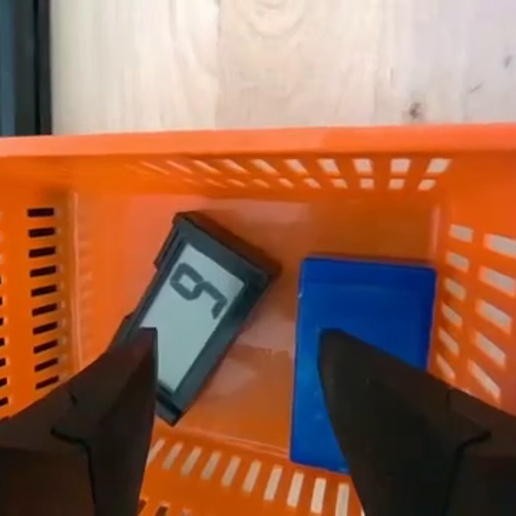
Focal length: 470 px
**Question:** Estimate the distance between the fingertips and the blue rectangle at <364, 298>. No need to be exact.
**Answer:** 40 millimetres

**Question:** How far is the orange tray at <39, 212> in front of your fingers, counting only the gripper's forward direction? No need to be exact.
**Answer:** 60 millimetres

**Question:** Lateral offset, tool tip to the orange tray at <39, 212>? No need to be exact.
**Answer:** left 64 millimetres

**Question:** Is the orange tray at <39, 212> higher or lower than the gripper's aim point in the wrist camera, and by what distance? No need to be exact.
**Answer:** up 17 millimetres

